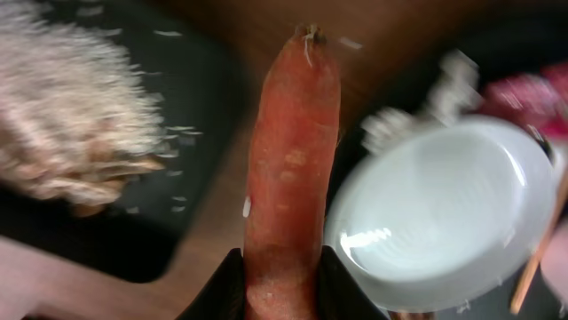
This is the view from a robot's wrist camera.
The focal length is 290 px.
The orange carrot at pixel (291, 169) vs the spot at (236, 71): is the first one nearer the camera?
yep
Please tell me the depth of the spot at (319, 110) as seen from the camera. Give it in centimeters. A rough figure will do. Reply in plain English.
Relative to the camera, the spot at (319, 110) sits at a depth of 8 cm.
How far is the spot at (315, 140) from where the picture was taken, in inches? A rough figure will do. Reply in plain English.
From where the picture was taken, the spot at (315, 140) is about 3 in away.
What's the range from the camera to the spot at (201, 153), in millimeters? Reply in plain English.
In this image, the depth of the spot at (201, 153) is roughly 226 mm.
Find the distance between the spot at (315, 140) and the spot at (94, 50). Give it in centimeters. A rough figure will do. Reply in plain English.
The spot at (315, 140) and the spot at (94, 50) are 19 cm apart.
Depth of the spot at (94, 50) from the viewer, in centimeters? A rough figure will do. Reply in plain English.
Looking through the camera, the spot at (94, 50) is about 19 cm away.
